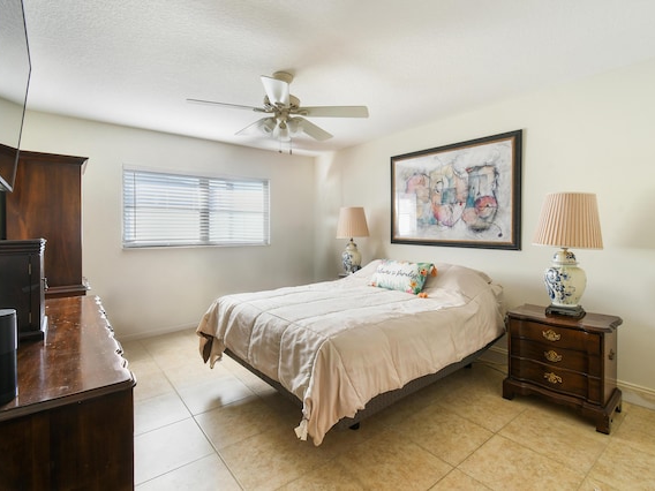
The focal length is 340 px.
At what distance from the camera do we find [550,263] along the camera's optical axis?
9.10ft

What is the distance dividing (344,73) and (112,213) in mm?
2878

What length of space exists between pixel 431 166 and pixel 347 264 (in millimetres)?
1546

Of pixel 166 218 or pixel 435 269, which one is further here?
pixel 166 218

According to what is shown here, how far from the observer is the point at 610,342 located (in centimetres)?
215

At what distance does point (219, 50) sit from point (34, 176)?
5.63 ft

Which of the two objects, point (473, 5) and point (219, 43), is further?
point (219, 43)

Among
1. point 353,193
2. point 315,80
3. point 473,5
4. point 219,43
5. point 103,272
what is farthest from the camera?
point 353,193

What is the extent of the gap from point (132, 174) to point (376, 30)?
122 inches

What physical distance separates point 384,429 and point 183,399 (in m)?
1.46

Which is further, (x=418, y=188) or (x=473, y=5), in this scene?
(x=418, y=188)

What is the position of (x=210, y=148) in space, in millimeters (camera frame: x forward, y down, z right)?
(4316, -1233, -1477)

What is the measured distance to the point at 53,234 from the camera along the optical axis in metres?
2.65

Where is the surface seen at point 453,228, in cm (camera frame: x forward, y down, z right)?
(344, -17, 130)

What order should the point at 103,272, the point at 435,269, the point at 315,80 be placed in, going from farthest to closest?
the point at 103,272 → the point at 435,269 → the point at 315,80

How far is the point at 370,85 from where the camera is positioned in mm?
2709

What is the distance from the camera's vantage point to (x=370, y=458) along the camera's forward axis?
1.84m

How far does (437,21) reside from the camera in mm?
1891

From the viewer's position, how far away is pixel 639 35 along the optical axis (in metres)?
2.00

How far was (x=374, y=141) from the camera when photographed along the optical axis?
4326mm

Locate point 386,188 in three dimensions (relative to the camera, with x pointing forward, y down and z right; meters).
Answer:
(4.18, -0.71, 0.74)

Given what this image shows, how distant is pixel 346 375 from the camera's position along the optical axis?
5.73ft

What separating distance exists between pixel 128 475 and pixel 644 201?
3.24m
